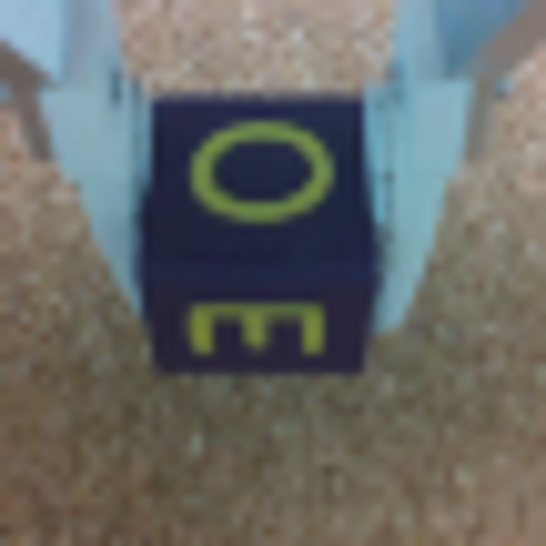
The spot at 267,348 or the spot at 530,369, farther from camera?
spot at 530,369
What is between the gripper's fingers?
A dark block with yellow-green letters
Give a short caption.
Lettered dark block between light blue gripper fingers
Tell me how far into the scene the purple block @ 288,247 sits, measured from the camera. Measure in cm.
16.5
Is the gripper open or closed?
The gripper is closed around a block, with its fingers held apart by it.
